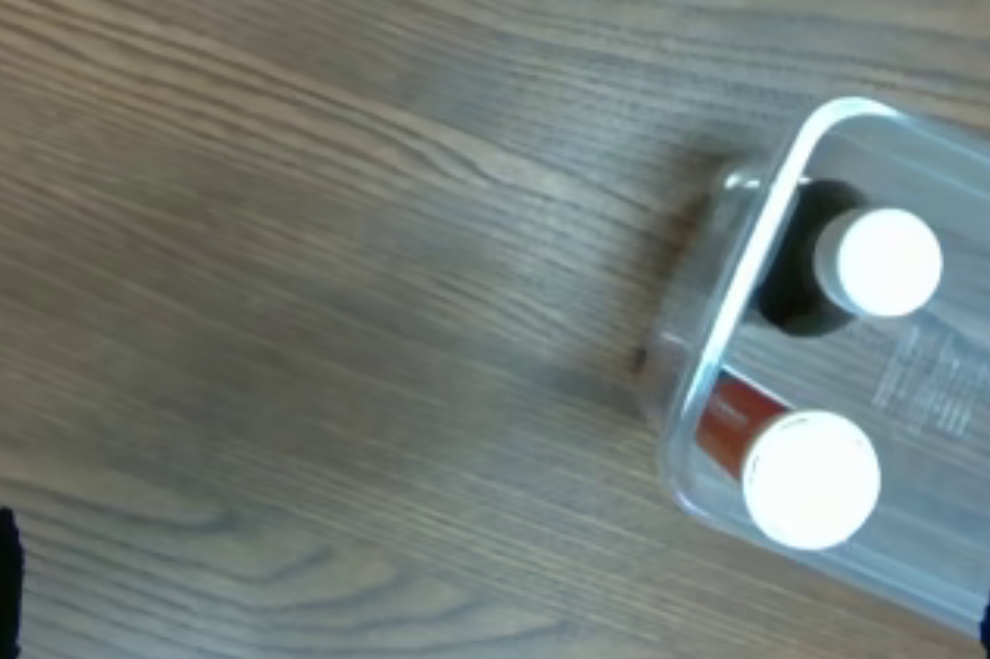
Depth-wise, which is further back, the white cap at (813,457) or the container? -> The container is more distant.
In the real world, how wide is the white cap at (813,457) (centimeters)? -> Looks like 3.4 cm.
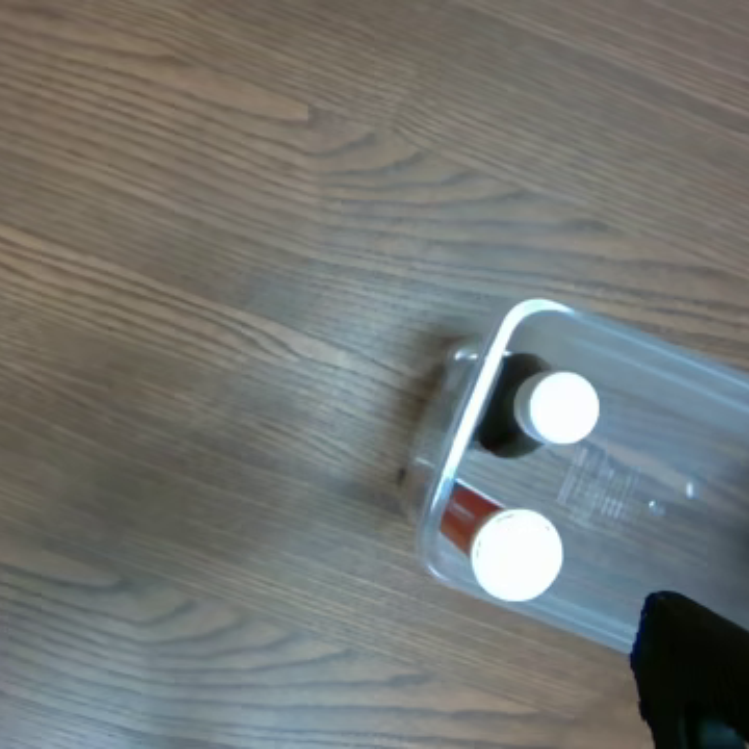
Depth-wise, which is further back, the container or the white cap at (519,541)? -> The container is more distant.
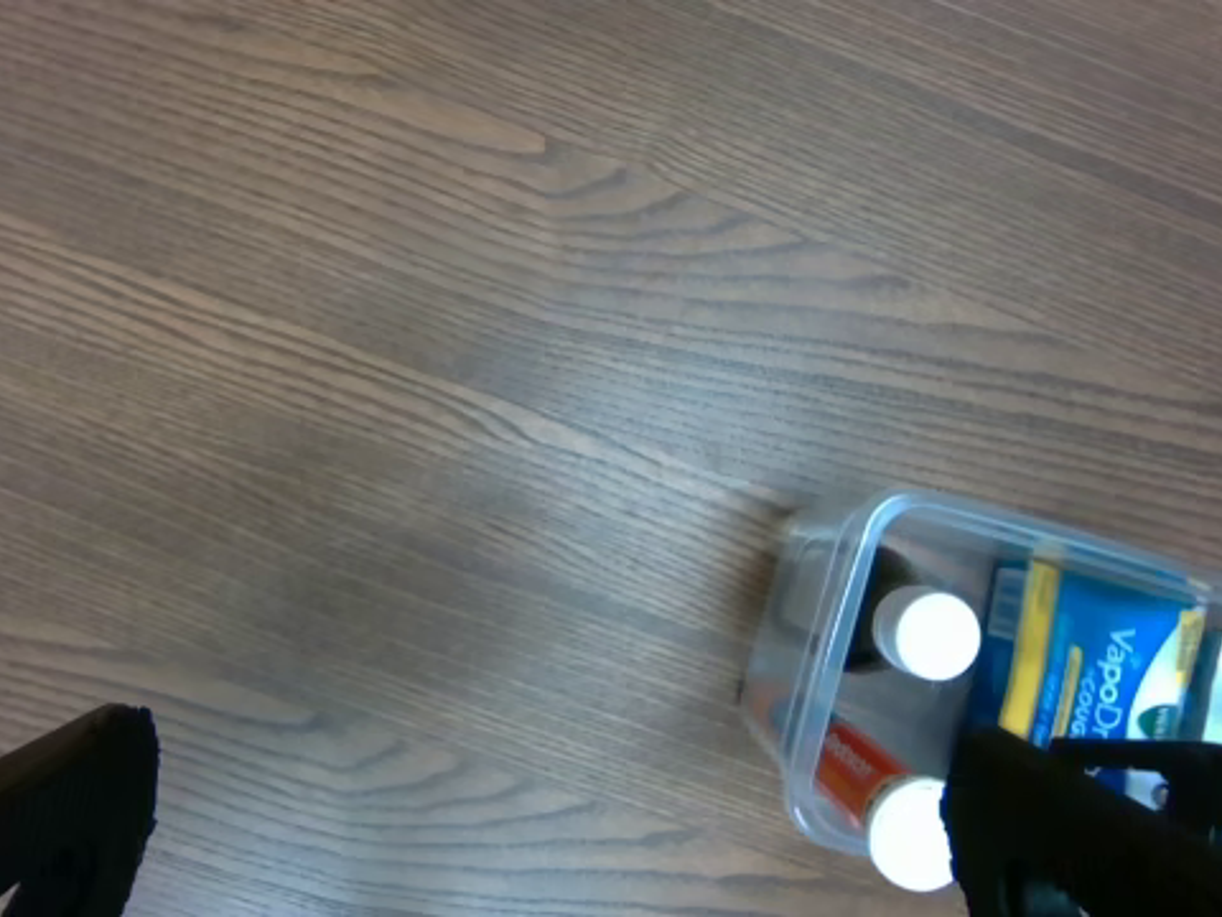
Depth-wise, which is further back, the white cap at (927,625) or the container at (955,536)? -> The container is more distant.
